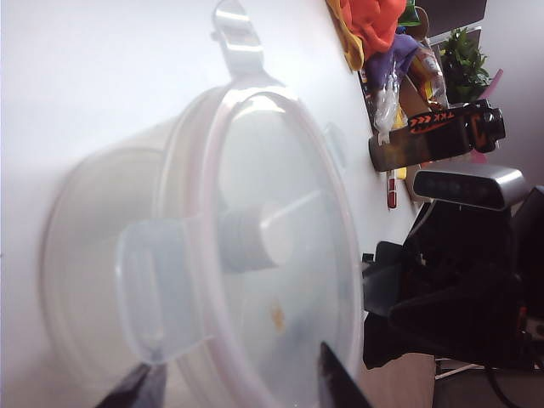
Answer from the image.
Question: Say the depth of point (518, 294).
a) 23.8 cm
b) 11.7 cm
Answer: a

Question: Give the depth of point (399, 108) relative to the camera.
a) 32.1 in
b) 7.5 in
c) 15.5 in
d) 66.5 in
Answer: a

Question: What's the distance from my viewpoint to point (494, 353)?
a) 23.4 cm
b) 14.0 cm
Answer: a

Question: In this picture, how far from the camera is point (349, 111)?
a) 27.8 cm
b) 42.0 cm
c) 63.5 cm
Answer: c

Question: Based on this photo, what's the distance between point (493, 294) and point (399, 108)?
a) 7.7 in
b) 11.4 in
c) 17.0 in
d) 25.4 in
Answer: d

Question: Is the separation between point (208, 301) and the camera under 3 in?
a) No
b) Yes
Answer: a

